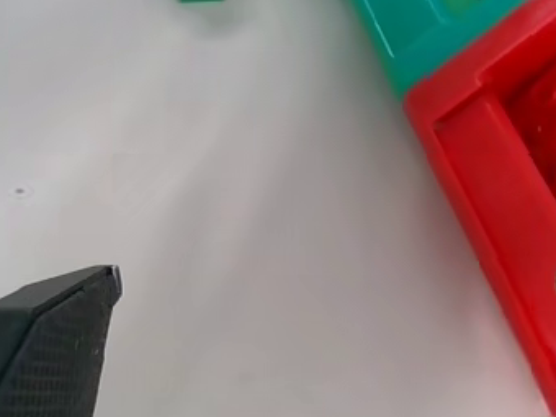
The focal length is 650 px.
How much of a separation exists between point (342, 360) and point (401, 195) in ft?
0.214

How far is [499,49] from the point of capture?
0.185 meters

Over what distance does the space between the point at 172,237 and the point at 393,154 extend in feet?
0.280

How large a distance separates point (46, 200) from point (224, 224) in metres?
0.058

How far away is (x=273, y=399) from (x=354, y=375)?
0.025m

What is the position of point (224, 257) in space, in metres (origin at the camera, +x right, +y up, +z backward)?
(-0.017, -0.016, -0.207)

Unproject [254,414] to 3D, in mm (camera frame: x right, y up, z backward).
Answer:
(-7, -58, -180)

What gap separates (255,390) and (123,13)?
158mm

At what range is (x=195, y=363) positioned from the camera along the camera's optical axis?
187 mm

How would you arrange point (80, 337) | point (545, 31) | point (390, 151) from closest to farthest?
point (80, 337) → point (545, 31) → point (390, 151)

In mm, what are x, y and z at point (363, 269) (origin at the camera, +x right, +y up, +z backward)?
(28, -20, -209)

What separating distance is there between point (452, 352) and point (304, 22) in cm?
14.6

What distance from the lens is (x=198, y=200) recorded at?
218mm

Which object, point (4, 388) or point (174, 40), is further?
point (174, 40)

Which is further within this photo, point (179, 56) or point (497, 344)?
point (179, 56)

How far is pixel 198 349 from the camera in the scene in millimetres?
189

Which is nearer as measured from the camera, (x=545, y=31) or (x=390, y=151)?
(x=545, y=31)

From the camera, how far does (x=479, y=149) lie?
0.190m

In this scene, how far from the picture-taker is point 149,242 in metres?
0.207

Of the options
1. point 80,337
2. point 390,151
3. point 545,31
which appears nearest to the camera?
point 80,337

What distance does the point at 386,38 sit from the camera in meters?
0.224

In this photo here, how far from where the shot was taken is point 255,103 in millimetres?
242

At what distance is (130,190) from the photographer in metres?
0.217
